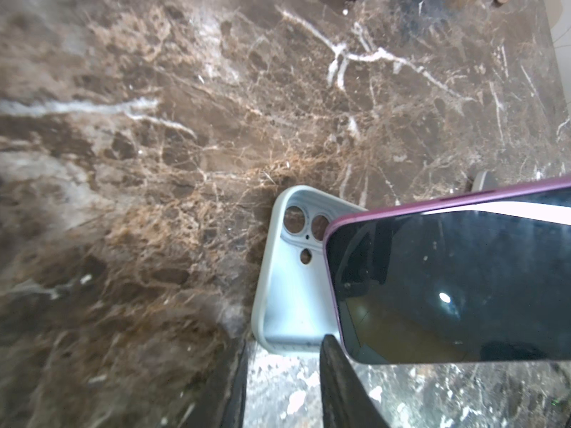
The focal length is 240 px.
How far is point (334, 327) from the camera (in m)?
0.13
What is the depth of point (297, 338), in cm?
11.8
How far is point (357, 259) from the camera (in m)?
0.10
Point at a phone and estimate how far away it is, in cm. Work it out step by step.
Pixel: (491, 275)
Endpoints: (475, 193), (479, 361)
Apparent size = √((479 - 475)² + (361 - 193)²) = 168 px
Physical size ≈ 6.6 cm
Depth = focal length × physical size / apparent size = 240 × 6.6 / 168 = 9.4 cm
